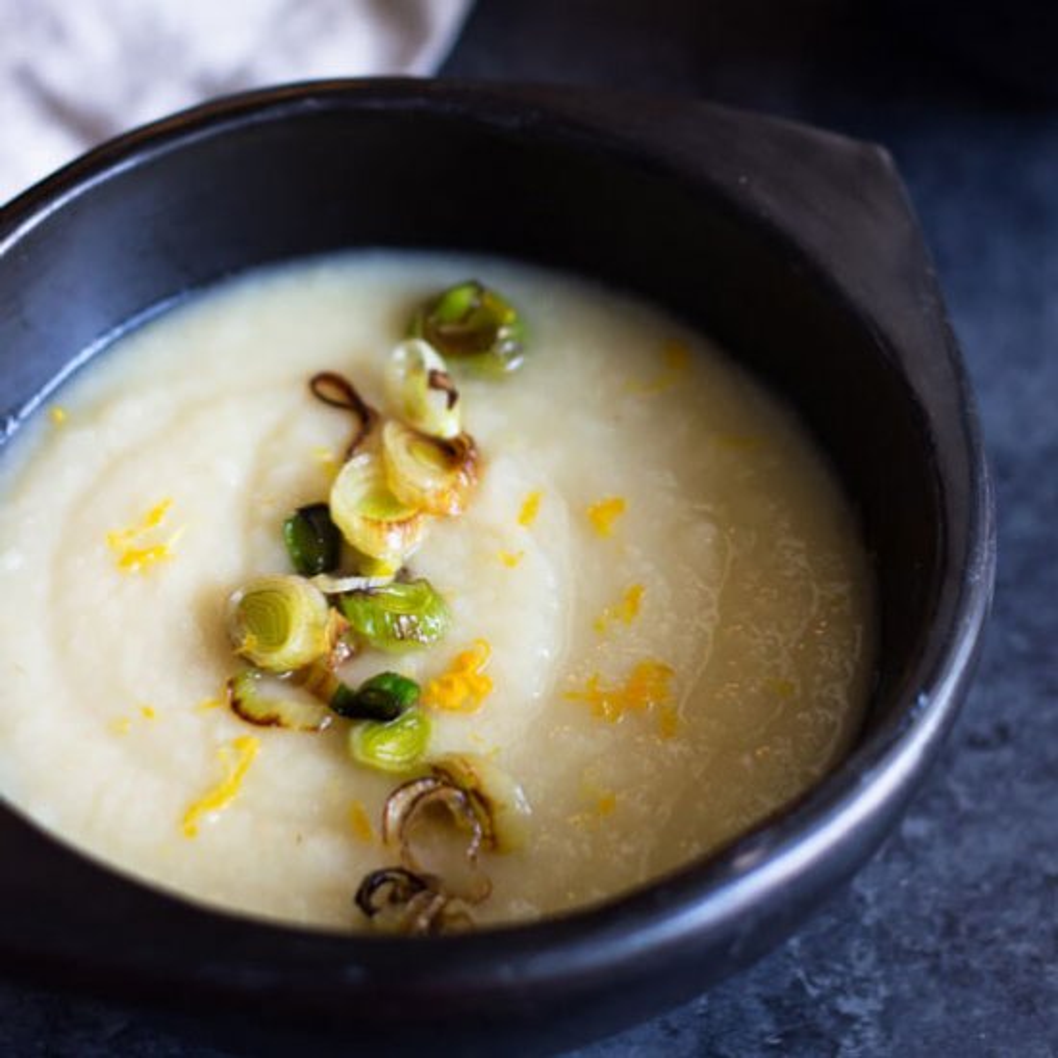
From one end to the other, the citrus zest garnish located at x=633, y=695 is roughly 1.4 centimeters.
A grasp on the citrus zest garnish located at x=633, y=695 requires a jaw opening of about 0.7 centimeters.
